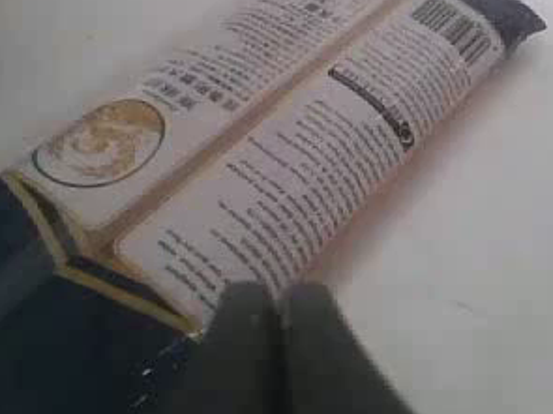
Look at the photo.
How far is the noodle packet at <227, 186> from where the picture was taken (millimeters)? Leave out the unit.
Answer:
288
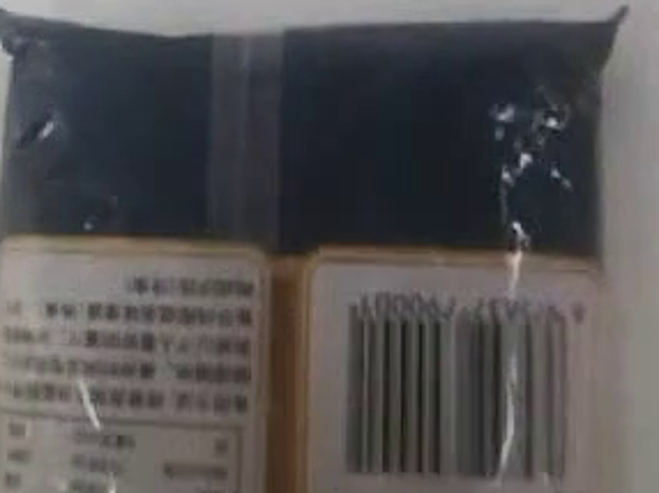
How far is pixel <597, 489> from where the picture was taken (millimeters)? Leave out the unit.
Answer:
157
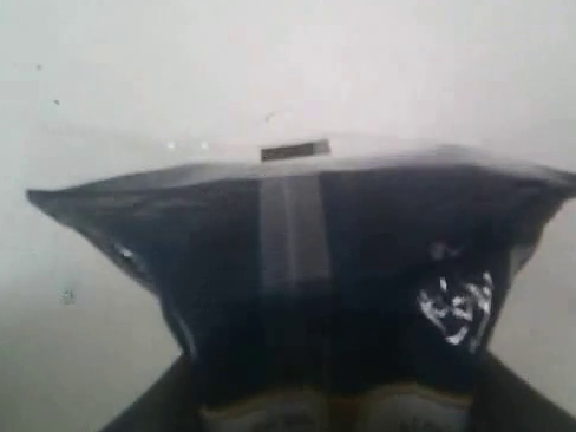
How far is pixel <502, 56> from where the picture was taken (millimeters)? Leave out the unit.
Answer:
268
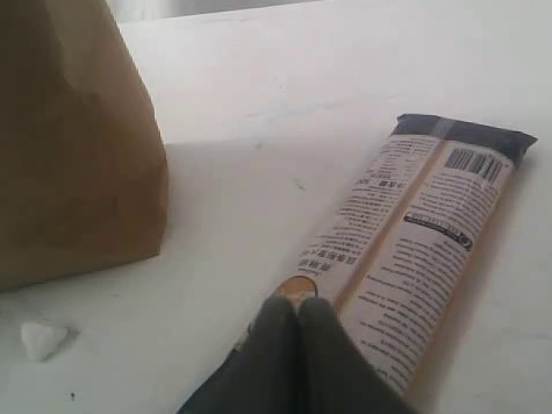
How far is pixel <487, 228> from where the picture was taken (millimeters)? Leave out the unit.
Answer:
352
